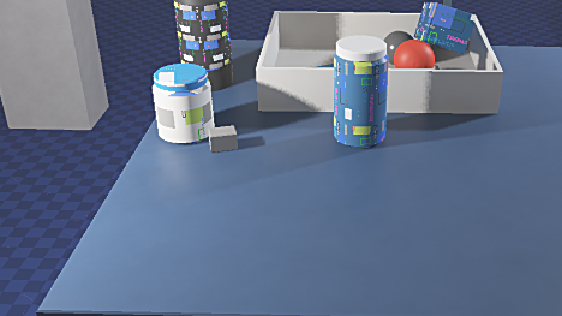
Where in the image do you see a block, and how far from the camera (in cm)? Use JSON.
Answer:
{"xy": [222, 138], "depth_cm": 103.4}

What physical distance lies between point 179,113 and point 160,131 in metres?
0.056

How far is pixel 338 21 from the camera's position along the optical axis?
1.375m

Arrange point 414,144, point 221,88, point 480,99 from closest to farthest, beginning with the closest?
point 414,144 → point 480,99 → point 221,88

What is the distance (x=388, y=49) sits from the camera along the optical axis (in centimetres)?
127.5

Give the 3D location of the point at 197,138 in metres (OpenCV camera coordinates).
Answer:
(-0.124, -0.029, 1.064)

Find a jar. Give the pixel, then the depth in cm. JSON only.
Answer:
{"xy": [360, 90], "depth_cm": 98.6}

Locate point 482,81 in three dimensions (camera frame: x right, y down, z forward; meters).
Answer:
(0.327, -0.126, 1.098)

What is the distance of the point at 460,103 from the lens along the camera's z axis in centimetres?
112.2

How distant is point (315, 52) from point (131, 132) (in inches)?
65.33

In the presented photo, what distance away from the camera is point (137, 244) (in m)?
0.854

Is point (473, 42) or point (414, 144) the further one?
point (473, 42)

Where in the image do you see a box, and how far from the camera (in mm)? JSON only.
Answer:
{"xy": [444, 27], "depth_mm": 1152}

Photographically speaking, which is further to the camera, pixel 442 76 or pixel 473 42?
pixel 473 42

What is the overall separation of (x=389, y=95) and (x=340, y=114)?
0.144 meters

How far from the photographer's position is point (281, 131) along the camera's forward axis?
3.593 feet

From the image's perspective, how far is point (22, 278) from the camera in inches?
83.34

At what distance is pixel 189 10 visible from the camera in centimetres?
116.6

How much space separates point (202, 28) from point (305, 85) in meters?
0.202

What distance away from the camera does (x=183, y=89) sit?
1.023 meters
